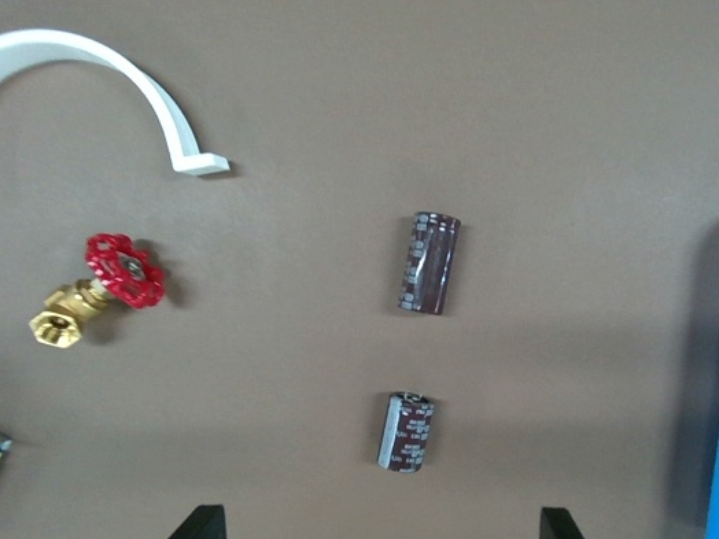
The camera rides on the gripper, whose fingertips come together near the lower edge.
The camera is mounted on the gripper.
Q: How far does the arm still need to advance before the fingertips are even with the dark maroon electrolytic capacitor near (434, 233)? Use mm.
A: That'd be 168 mm.
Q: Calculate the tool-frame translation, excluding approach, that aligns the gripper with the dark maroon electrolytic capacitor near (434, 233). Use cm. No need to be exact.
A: The gripper should go 2 cm right and 11 cm up.
